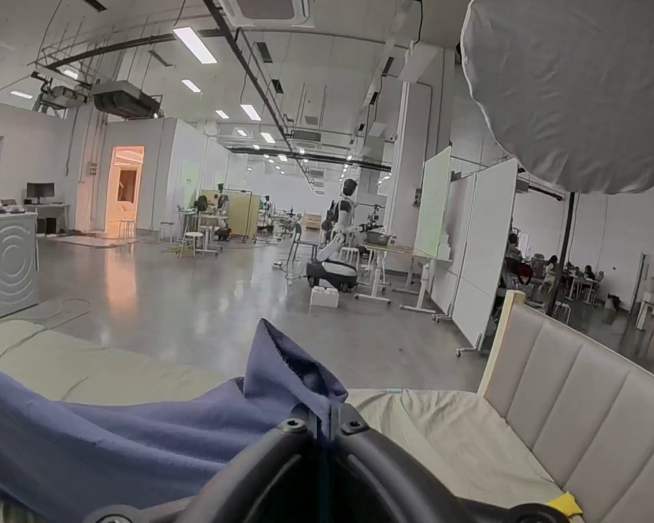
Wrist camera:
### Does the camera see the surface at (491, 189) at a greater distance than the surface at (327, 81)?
no

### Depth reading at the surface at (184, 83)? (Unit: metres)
About 6.17 metres.

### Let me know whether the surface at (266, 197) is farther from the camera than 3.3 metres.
yes

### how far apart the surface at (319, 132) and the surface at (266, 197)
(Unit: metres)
Roughly 2.29 metres.

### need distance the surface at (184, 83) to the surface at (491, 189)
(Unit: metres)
I get 7.42 metres.

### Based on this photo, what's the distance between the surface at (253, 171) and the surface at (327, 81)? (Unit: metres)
It's about 2.97 metres.

